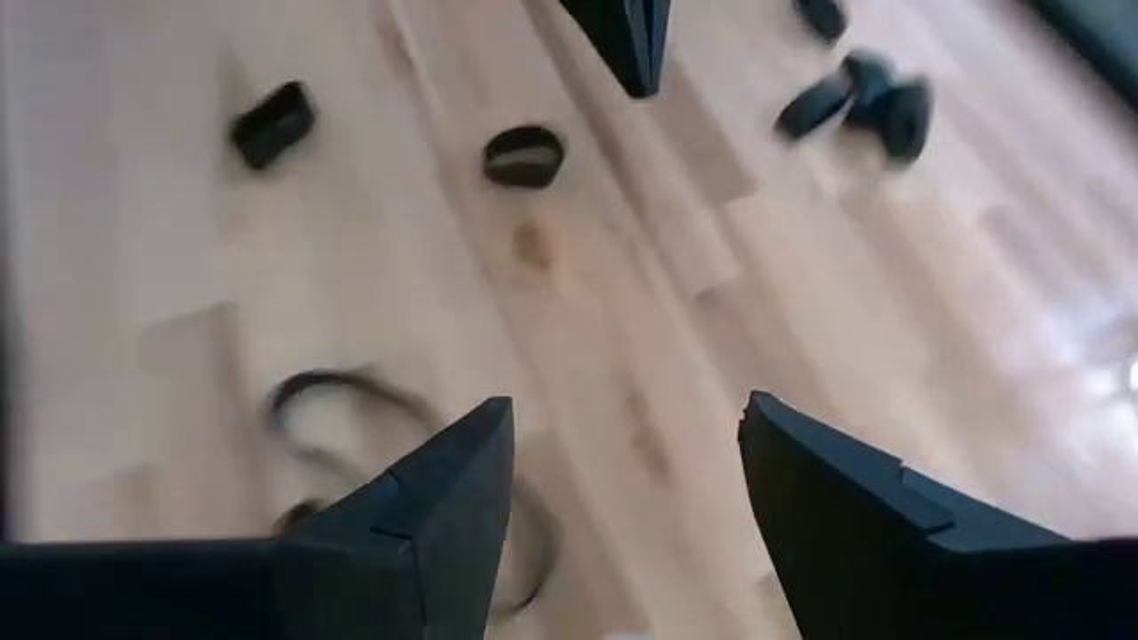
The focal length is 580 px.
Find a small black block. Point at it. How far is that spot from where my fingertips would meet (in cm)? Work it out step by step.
Where the fingertips would meet: at (634, 420), depth ≈ 10.9 cm
Small black block: at (271, 127), depth ≈ 32.1 cm
Ahead = object depth − fingertip depth = 32.1 − 10.9 = 21.2 cm
Right of the fingertips ≈ -18.2 cm
Down from the fingertips ≈ -12.7 cm
Straight-line distance = √(ahead² + right² + down²) = √(21.2² + (-18.2)² + (-12.7)²) = 30.7 cm
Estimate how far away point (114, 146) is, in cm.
31.8
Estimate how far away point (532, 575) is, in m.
0.256
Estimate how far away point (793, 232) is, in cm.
35.2
